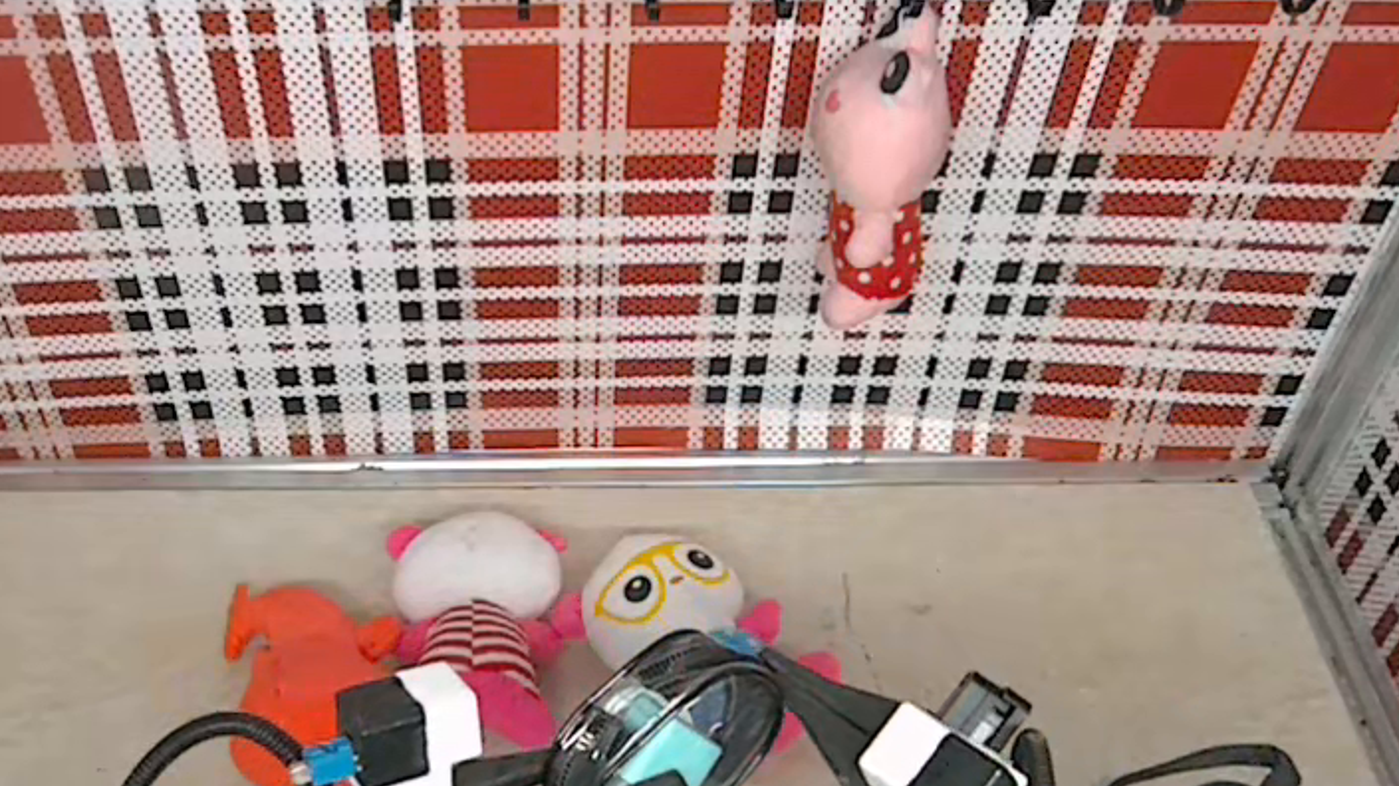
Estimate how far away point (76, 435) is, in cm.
126.0
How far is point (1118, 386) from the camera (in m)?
1.231
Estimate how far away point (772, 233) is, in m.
1.119
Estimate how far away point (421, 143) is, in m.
1.048
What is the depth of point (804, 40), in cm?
98.8
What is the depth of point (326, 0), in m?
0.958
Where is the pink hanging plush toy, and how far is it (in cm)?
(884, 100), 91.4 cm
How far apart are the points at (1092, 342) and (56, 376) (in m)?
0.860
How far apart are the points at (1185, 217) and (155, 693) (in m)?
0.856
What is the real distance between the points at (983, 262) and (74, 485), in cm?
78.9
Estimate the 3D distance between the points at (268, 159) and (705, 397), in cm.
41.9
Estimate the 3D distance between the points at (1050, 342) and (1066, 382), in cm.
4.5
